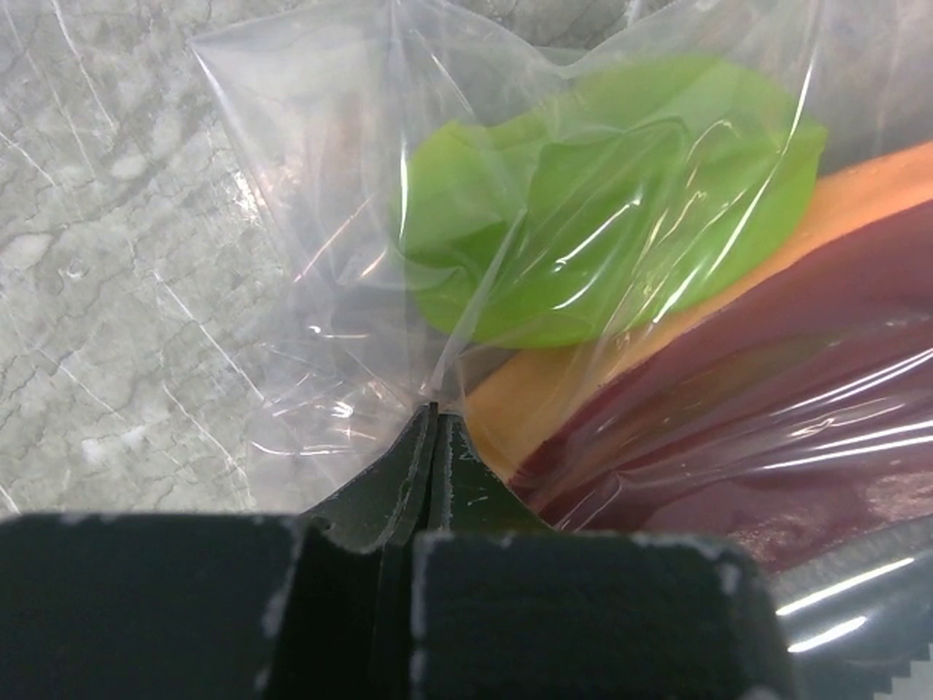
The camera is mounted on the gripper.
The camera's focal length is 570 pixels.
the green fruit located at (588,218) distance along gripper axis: 0.045 m
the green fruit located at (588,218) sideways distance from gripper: right 0.039 m
